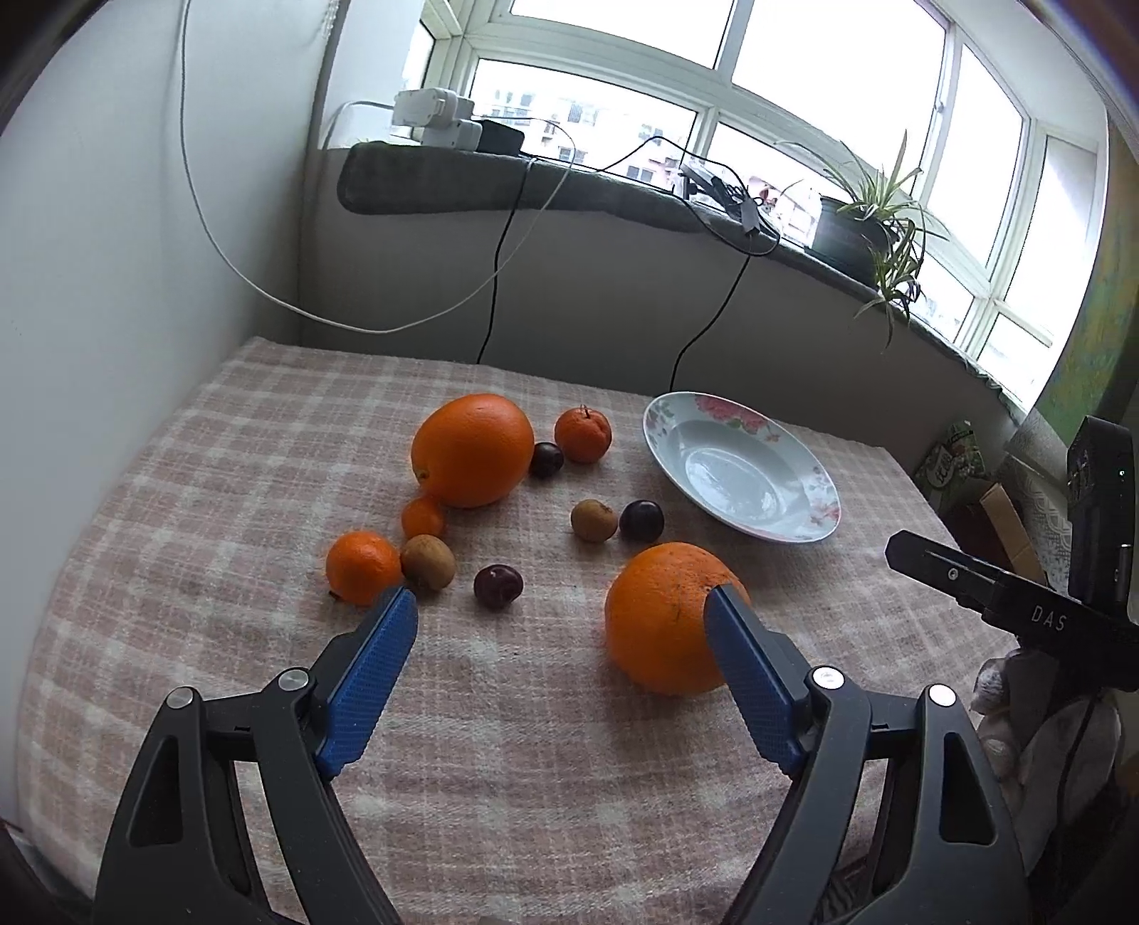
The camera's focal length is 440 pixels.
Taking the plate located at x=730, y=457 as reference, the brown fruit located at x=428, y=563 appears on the left side in the photo.
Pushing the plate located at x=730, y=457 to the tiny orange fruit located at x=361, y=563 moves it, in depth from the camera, closer
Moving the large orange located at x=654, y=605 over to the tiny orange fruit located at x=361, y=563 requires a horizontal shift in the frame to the left.
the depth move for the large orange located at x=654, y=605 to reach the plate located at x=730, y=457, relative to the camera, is farther
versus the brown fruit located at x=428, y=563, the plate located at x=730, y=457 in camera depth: farther
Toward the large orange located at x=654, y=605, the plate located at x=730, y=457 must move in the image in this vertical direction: down.
